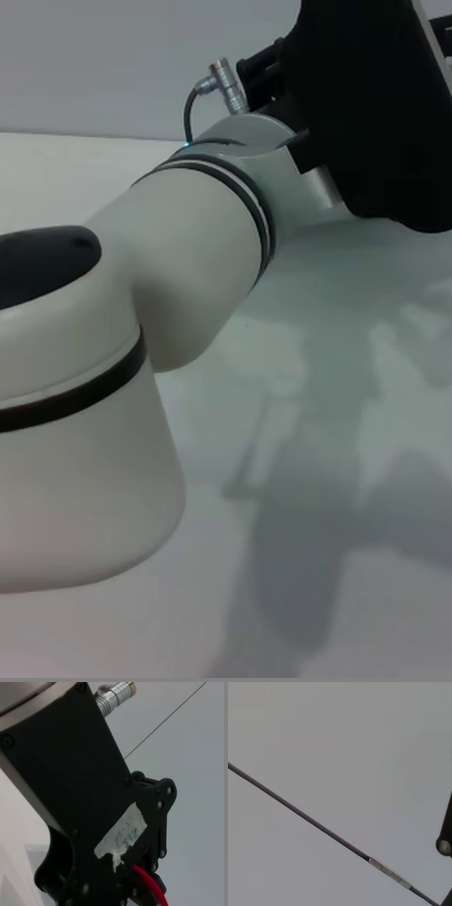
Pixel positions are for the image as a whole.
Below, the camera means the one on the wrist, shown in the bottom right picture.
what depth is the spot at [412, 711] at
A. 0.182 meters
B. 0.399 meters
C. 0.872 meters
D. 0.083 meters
B. 0.399 meters

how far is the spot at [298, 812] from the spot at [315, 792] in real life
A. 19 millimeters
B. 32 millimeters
A. 19 millimeters

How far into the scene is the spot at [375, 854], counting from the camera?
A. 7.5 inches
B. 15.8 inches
B. 15.8 inches

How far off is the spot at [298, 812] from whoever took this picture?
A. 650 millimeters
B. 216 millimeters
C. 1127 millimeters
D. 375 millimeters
D. 375 millimeters

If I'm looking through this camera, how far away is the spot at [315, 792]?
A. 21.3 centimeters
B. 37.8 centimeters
B. 37.8 centimeters

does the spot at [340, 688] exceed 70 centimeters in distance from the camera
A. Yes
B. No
B. No

